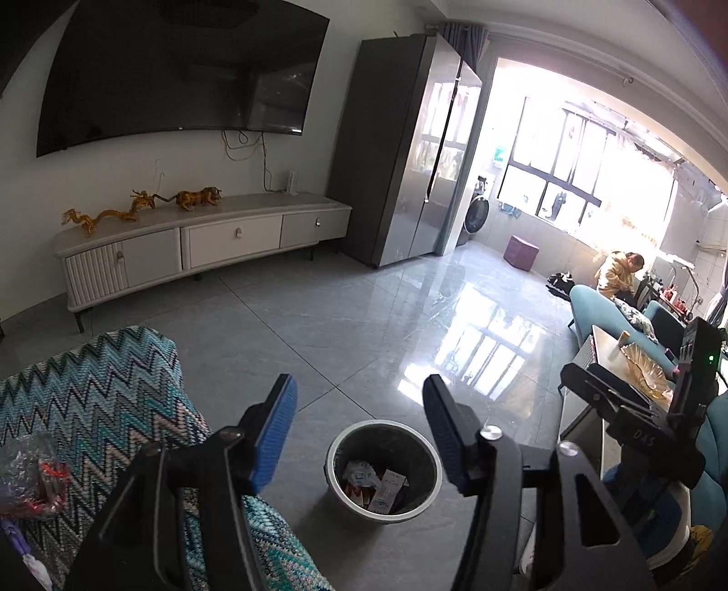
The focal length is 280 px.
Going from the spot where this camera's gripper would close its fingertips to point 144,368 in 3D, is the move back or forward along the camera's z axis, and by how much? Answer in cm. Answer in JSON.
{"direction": "forward", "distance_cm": 19.4}

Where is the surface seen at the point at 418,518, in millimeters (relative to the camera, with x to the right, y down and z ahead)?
(169, 609, 620)

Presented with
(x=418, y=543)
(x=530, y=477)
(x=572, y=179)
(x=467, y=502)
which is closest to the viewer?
(x=530, y=477)

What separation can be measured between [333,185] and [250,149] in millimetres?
741

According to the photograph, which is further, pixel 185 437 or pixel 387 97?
pixel 387 97

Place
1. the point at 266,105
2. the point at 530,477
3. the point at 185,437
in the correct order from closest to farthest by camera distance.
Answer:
1. the point at 530,477
2. the point at 185,437
3. the point at 266,105

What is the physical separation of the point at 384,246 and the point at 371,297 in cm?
43.0

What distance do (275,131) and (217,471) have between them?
1743mm

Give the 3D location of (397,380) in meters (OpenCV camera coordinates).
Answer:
(0.152, 0.303, 1.104)

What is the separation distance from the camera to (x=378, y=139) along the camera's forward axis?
5.226 ft

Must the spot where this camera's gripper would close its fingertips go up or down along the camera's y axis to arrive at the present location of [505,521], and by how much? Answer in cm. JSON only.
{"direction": "down", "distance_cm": 2.1}

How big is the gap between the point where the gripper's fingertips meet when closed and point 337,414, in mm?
843

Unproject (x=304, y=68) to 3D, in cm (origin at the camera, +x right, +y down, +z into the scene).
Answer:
(-33.1, -141.7, 119.3)

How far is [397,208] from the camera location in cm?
174.4

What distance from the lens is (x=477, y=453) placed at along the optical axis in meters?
0.079

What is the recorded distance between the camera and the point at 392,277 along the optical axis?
194.0 cm

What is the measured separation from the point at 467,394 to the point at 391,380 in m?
0.356

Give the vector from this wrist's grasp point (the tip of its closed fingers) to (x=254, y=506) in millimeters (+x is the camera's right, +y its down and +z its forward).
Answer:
(-115, 184, 101)

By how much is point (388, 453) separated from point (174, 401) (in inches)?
20.62

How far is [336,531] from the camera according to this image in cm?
55.2

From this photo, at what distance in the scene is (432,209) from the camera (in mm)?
2119

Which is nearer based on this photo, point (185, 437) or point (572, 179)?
point (185, 437)

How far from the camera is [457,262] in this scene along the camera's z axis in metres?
2.607

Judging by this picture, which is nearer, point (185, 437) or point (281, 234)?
point (185, 437)

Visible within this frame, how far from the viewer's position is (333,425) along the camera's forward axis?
0.859 metres

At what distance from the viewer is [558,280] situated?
2.890 meters

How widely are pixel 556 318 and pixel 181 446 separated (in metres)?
2.788
